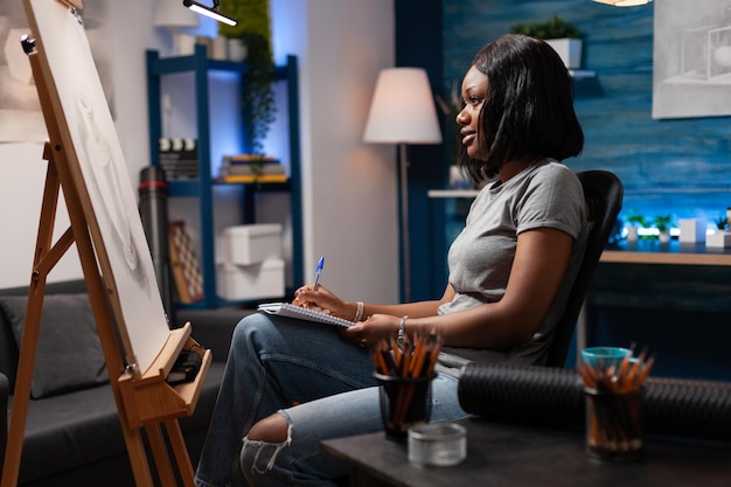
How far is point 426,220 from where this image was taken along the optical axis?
506 cm

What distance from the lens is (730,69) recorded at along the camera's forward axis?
3977mm

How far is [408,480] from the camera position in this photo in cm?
120

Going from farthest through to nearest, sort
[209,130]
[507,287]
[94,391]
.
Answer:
[209,130] → [94,391] → [507,287]

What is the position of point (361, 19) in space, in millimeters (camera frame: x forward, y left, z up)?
(4816, 21, 1127)

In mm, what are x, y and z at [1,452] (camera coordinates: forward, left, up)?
(2516, 955, -549)

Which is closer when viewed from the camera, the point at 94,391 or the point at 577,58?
the point at 94,391

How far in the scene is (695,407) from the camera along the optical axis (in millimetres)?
1329

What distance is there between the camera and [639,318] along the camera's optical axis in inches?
170

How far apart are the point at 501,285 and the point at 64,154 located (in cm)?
89

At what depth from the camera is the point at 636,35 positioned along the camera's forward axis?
4258mm

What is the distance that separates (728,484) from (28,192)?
2.90 m

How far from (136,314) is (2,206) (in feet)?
5.50

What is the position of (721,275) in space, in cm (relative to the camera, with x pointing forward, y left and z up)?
(403, -150, -13)

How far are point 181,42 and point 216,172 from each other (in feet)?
2.00

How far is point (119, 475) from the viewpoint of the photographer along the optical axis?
2896 millimetres

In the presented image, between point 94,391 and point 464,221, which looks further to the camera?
point 464,221

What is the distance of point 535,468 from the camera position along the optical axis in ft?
4.09

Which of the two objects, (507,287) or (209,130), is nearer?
(507,287)

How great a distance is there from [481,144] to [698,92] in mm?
2408

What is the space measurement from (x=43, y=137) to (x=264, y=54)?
1141mm

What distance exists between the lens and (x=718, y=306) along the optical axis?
13.3 feet

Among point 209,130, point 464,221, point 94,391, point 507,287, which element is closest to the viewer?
point 507,287
